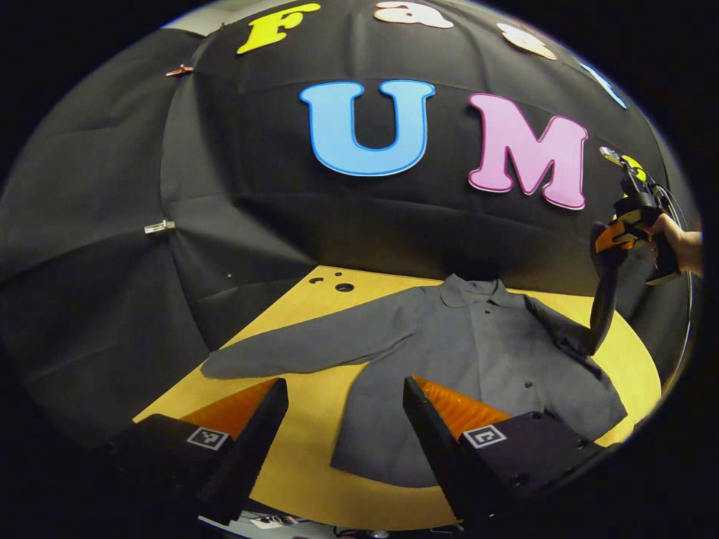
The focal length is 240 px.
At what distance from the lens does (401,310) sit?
22.50 inches

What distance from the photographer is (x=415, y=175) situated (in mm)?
544

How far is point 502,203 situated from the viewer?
522mm

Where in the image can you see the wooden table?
[307,457]

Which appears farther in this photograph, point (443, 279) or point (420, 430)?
point (443, 279)

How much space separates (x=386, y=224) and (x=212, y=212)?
551 mm

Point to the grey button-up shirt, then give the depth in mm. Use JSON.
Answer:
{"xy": [464, 359], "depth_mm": 396}

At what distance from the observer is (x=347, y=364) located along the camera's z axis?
39.5cm

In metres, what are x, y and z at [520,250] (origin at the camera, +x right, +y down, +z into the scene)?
(0.473, -0.066, 0.586)

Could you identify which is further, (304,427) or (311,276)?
(311,276)

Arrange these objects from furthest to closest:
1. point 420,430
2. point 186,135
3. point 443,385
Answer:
point 186,135, point 443,385, point 420,430

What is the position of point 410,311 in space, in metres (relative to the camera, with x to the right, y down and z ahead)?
(0.126, 0.115, 0.569)

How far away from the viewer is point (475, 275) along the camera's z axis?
0.68 m

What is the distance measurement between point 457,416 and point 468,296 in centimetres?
59.9

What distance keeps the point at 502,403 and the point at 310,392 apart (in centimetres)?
30.9

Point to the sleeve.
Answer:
(603, 299)

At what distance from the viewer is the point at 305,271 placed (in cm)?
83.5

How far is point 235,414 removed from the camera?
88 millimetres

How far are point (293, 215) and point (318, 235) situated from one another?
0.10 m

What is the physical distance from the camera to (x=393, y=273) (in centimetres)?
77.3
